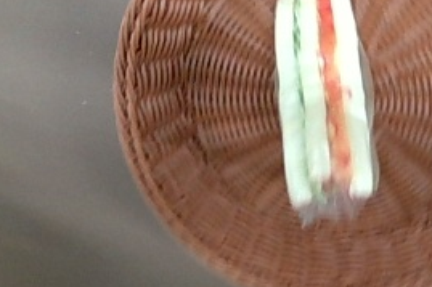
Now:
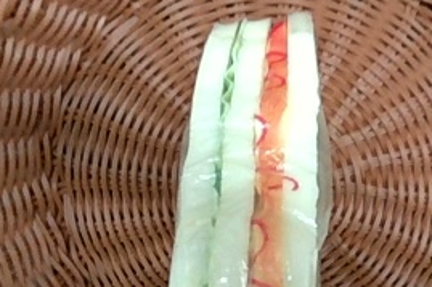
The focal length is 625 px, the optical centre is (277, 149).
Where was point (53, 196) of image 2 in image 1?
[190, 127]
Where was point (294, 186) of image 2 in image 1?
[349, 96]
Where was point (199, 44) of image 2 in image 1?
[271, 8]
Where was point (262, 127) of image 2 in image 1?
[323, 61]
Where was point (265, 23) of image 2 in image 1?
out of view
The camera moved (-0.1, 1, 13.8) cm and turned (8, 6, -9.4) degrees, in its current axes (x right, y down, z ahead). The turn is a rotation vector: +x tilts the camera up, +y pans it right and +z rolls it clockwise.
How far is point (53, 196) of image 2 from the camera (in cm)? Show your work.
Same point in image 1: (190, 127)
Lens distortion: small
With the camera's turn undone = (190, 127) rotated by (-8, -6, 9.4) degrees = (120, 195)
Disparity in x = 120 - 53 = 67 px
Pixels from centre = 120 - 277 = -157 px
Depth = (focal length * move right - pixels from centre * move ahead) / disparity = (625 * (-0.1) - (-157) * 13.8) / 67 = (-62.5 - (-2166.6)) / 67 = 2104.1 / 67 = 31.4 cm
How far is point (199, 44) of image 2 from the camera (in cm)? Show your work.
Same point in image 1: (271, 8)
Lens distortion: small
With the camera's turn undone = (271, 8) rotated by (-8, -6, 9.4) degrees = (222, 92)
Disparity in y = 92 - 44 = 48 px
Pixels from centre = 92 - 149 = -57 px
Depth = (focal length * move down - pixels from centre * move ahead) / disparity = (625 * 1 - (-57) * 13.8) / 48 = (625 - (-786.6)) / 48 = 1411.6 / 48 = 29.4 cm
